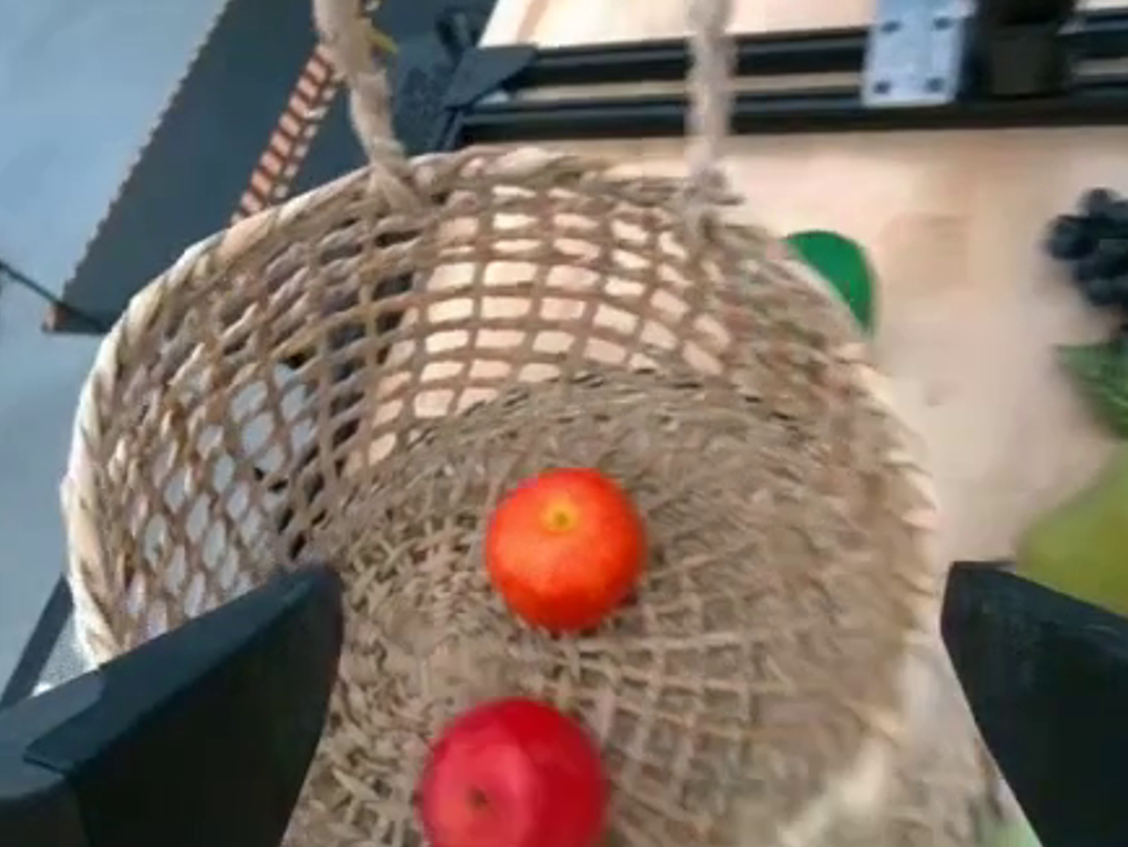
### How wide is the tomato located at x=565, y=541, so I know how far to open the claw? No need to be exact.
Close to 7 cm.

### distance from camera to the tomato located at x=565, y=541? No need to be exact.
The tomato located at x=565, y=541 sits about 38 cm away.

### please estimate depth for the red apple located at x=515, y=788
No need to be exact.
It's about 33 cm away.

